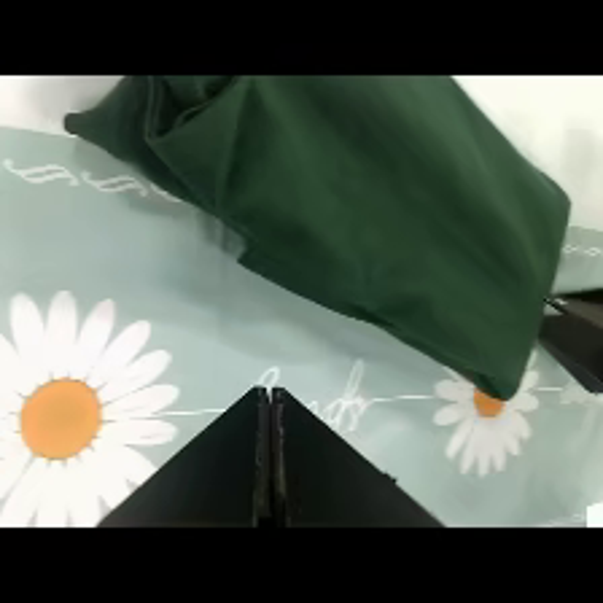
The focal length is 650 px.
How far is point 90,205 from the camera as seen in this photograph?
0.312m

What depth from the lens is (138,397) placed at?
326mm

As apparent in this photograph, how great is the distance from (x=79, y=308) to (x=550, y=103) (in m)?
0.411

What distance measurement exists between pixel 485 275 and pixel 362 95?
14.9 centimetres

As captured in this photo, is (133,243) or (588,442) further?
(588,442)

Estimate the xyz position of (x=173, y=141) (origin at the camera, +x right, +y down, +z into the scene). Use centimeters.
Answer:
(-4.4, -7.1, 26.7)

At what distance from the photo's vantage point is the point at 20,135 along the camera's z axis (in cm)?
29.3

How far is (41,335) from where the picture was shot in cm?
30.0

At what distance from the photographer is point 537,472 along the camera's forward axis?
1.731ft

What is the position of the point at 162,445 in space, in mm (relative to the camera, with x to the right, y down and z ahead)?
(-61, 69, 334)

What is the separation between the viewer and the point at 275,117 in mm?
326

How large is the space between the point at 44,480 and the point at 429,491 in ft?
0.873

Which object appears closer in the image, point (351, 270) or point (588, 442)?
point (351, 270)

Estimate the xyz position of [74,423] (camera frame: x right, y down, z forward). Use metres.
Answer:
(-0.099, 0.053, 0.308)

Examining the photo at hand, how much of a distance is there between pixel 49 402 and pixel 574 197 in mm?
450

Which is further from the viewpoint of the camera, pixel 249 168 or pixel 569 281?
pixel 569 281

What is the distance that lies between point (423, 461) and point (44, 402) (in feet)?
0.862

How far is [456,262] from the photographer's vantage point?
16.20 inches

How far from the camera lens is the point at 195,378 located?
0.345 m

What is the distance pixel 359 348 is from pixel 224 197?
15.5 cm

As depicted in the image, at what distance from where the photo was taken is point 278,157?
32.0 cm
